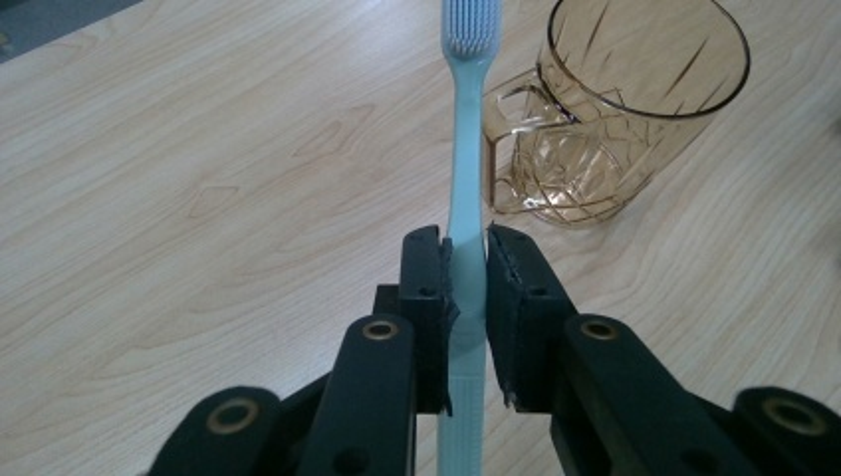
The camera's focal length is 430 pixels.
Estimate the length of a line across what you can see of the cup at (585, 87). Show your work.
Actual span ≈ 7.2 cm
Edge pixels: (541, 46), (665, 163)
Span in the image = √((665 − 541)² + (163 − 46)²) = 170 px
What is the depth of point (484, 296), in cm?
10.2
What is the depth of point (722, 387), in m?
0.205
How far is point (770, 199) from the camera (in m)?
0.249
